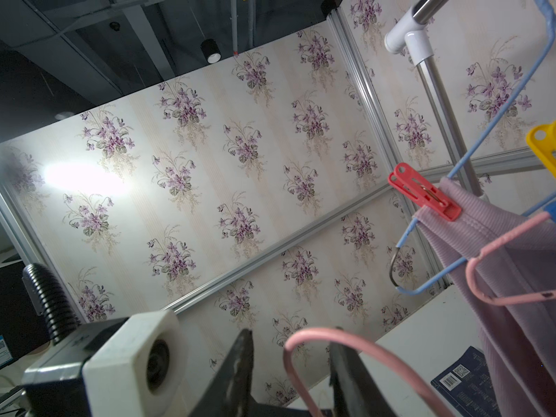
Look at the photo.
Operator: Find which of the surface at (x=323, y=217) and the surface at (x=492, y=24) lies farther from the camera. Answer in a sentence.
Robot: Out of the surface at (x=323, y=217) and the surface at (x=492, y=24), the one further from the camera is the surface at (x=323, y=217).
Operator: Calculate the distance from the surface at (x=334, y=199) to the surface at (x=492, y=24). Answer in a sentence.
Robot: The real-world distance between the surface at (x=334, y=199) and the surface at (x=492, y=24) is approximately 20.2 inches.
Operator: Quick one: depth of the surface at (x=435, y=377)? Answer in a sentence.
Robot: The camera depth at the surface at (x=435, y=377) is 20.8 inches.
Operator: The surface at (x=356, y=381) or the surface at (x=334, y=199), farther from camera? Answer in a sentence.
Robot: In terms of distance to the camera, between the surface at (x=356, y=381) and the surface at (x=334, y=199) the larger belongs to the surface at (x=334, y=199).
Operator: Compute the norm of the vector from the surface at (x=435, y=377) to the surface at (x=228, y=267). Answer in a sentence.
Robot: Taking depth into account, the surface at (x=435, y=377) and the surface at (x=228, y=267) are 23.1 inches apart.
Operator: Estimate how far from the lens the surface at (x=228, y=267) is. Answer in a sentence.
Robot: The surface at (x=228, y=267) is at a depth of 28.3 inches.
